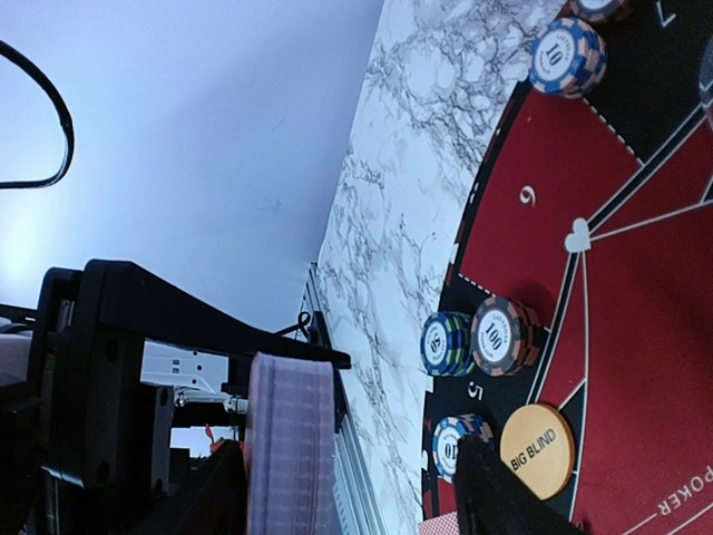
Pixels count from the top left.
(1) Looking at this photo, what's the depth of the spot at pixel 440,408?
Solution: That's 24.5 cm.
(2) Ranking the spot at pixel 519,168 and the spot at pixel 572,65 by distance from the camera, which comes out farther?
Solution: The more distant is the spot at pixel 519,168.
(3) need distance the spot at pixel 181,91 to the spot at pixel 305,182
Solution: They're about 24.7 cm apart.
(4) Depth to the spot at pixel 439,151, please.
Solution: The depth is 28.8 cm.
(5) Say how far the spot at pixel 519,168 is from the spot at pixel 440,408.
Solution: Roughly 16.2 cm.
